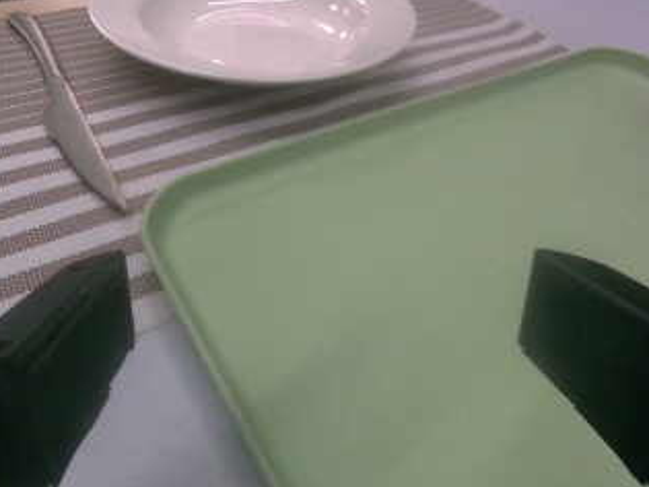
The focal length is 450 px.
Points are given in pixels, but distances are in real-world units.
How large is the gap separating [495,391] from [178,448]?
0.113 meters

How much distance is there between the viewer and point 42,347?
0.060 meters

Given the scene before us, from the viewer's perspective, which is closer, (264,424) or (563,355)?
(563,355)

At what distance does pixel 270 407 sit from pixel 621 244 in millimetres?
188

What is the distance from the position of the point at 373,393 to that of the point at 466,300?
6.0 cm

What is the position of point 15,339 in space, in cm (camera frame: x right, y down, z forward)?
(-4.3, 1.3, 5.8)

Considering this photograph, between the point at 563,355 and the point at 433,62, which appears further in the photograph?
the point at 433,62

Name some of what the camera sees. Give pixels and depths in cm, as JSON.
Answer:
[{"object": "tray", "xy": [466, 201], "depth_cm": 23.3}]

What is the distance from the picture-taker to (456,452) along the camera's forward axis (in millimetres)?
151

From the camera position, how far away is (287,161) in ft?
0.747

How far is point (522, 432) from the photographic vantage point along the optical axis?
0.160 m

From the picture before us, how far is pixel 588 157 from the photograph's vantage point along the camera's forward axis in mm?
274

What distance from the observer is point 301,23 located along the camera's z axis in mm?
335

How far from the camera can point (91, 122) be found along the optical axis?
0.239m

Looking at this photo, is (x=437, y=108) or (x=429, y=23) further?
(x=429, y=23)

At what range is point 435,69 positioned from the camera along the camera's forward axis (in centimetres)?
32.3

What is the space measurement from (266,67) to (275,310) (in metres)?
0.186

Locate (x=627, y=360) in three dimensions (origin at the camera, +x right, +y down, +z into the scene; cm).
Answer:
(4.7, 1.8, 7.5)
